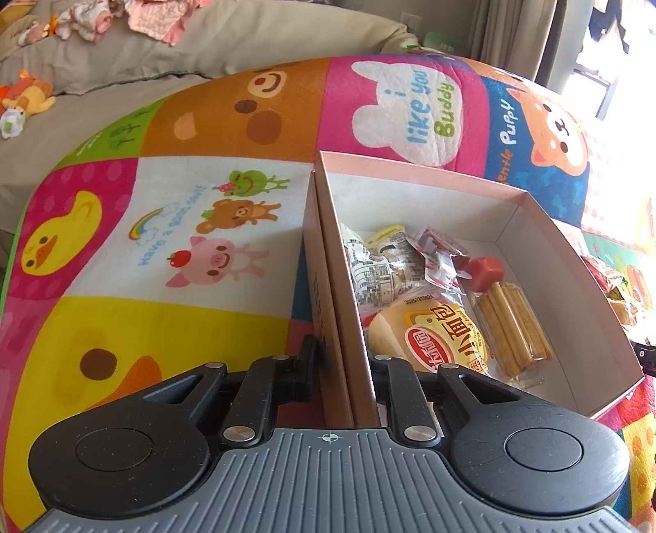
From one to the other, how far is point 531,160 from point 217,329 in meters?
0.401

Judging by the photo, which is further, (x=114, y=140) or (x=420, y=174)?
(x=114, y=140)

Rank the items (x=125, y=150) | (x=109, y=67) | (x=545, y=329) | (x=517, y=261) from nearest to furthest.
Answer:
(x=545, y=329), (x=517, y=261), (x=125, y=150), (x=109, y=67)

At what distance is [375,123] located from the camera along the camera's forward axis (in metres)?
0.299

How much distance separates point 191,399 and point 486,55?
95.0cm

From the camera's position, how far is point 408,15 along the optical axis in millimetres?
798

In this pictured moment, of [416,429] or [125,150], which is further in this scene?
[125,150]

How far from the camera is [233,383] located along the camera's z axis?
0.084 m

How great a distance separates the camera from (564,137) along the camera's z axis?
1.021 feet

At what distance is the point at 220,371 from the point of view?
0.280 feet

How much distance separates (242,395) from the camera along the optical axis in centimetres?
7.3

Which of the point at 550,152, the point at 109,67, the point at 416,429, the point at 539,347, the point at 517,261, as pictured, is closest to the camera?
the point at 416,429

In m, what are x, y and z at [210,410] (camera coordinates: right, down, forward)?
(-0.032, 0.038, 0.072)

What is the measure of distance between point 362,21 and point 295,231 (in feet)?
2.759

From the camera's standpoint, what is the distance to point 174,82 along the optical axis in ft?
2.275

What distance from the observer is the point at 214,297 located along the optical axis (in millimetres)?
183

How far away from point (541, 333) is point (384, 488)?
0.607ft

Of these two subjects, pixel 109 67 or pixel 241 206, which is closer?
pixel 241 206

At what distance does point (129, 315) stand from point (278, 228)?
129 mm

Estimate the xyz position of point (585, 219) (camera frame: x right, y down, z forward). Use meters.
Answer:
(0.391, -0.079, 0.341)

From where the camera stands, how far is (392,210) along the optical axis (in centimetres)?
22.9

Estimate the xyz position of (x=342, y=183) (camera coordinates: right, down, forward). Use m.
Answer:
(0.009, -0.062, 0.209)

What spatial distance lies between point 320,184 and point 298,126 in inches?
6.54
